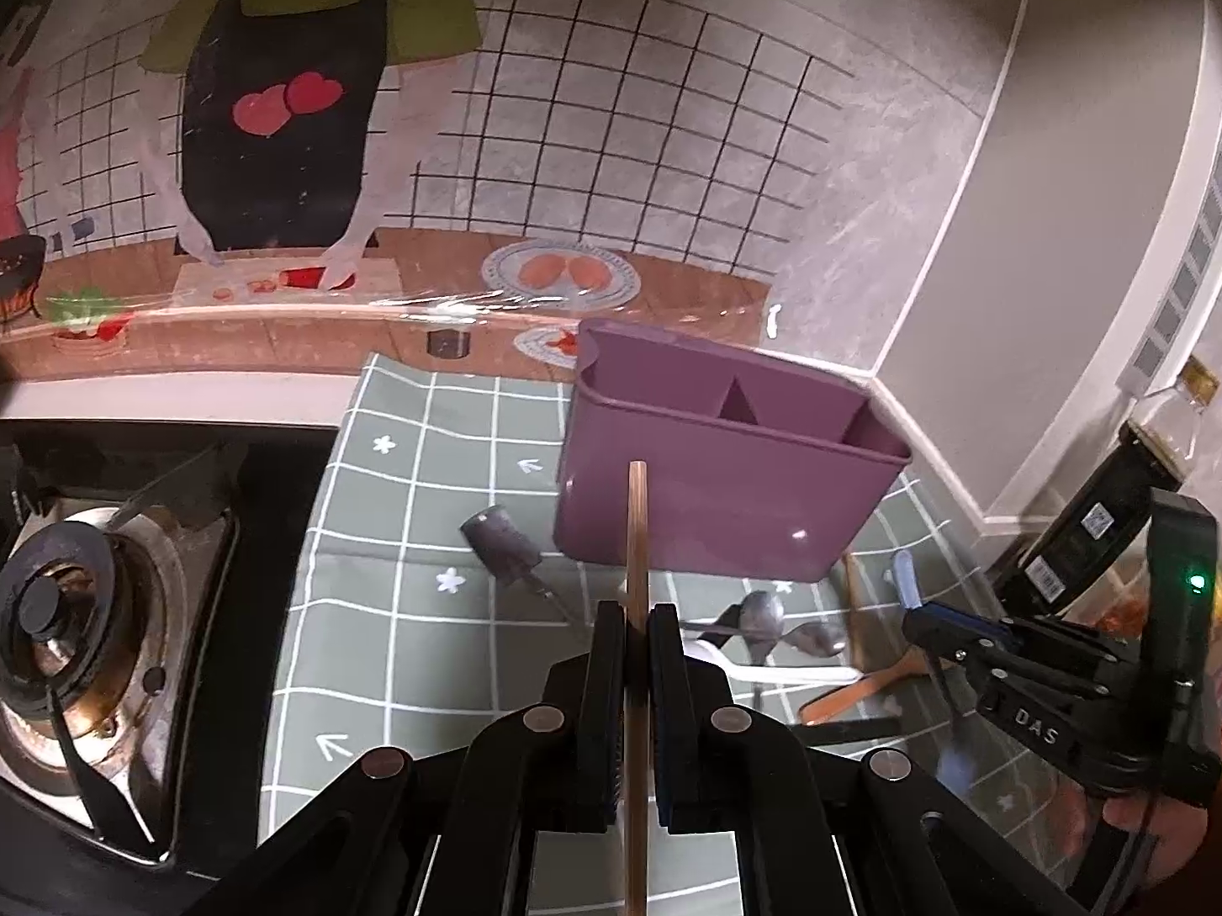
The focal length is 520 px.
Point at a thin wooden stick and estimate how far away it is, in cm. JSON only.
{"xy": [632, 818], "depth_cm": 10.5}
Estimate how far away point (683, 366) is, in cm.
29.6
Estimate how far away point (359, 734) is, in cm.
17.9
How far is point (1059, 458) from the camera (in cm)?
30.6
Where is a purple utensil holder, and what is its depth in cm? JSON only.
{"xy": [768, 458], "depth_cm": 24.5}
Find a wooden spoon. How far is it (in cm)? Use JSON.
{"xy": [838, 701], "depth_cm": 25.1}
